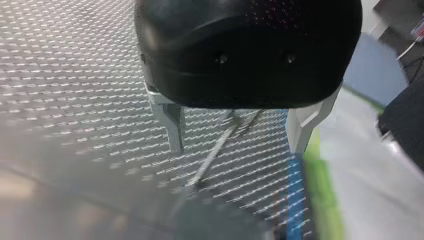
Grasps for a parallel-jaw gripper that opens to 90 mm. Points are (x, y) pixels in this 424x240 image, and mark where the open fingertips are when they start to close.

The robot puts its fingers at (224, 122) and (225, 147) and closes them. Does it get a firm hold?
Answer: Yes

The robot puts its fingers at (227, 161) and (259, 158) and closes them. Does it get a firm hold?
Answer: No

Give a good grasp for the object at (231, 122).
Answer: [[204, 133], [242, 137]]

